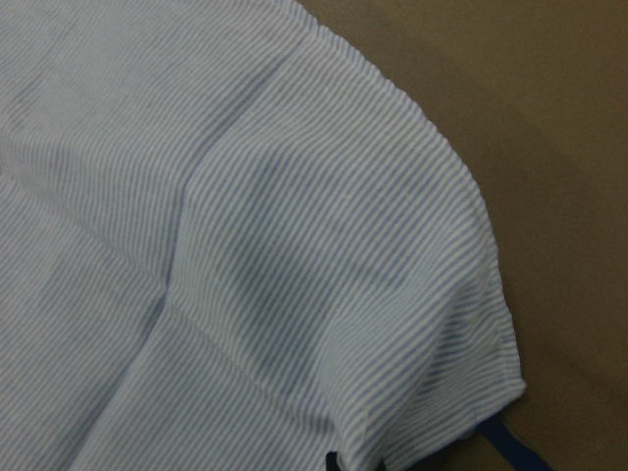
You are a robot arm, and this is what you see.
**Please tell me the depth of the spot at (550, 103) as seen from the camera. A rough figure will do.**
17 centimetres

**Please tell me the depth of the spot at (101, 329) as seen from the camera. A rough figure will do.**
18 centimetres

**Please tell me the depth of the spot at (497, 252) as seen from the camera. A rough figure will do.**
15 centimetres

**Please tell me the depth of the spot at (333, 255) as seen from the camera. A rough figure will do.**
16 centimetres

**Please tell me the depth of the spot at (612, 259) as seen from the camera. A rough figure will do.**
16 centimetres

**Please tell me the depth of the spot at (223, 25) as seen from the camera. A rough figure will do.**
18 centimetres

